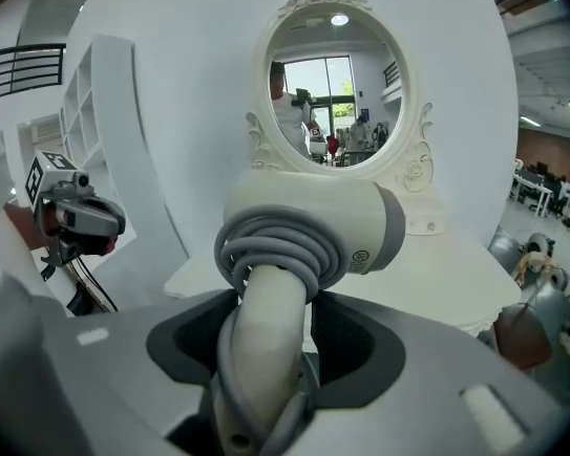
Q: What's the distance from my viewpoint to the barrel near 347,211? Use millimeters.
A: 88 millimeters
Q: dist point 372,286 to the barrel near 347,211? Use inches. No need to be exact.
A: 13 inches
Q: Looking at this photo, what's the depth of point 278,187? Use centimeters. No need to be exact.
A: 9 centimeters
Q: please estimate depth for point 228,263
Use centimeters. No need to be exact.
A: 9 centimeters
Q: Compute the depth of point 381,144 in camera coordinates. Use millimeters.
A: 475 millimeters
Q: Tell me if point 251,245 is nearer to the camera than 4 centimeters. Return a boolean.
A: false
